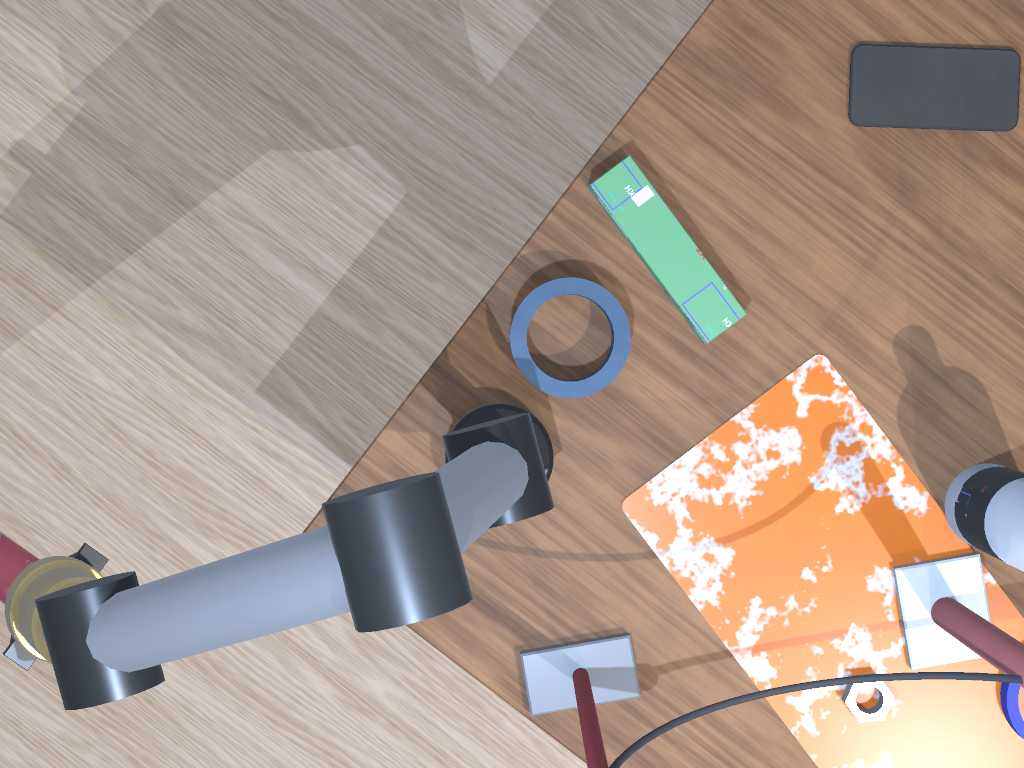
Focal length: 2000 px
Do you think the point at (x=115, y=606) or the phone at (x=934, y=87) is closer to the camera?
the point at (x=115, y=606)
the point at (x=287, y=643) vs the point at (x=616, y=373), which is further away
the point at (x=287, y=643)
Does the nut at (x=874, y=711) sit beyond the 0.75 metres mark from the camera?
yes
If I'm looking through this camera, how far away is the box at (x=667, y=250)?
about 1.74 metres
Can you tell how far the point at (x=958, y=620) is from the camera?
about 1.67 metres
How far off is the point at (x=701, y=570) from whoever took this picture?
about 1.79 metres
